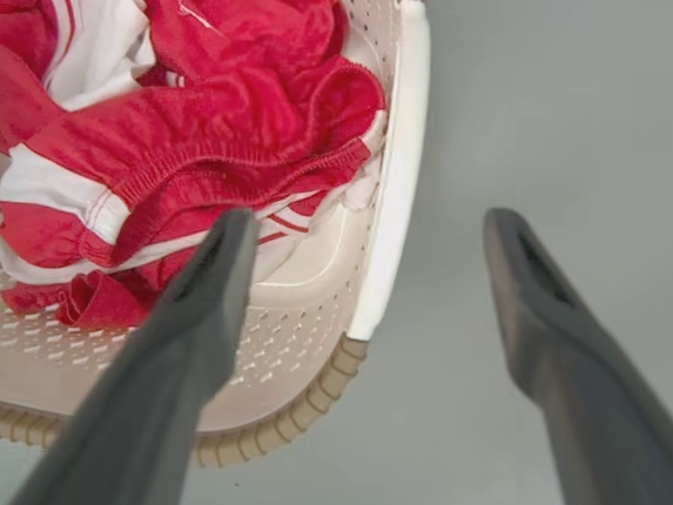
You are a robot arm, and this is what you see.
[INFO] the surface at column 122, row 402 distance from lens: 8.3 centimetres
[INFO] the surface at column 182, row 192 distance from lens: 30.6 centimetres
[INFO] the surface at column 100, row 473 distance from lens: 7.5 centimetres
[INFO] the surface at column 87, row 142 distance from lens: 30.3 centimetres
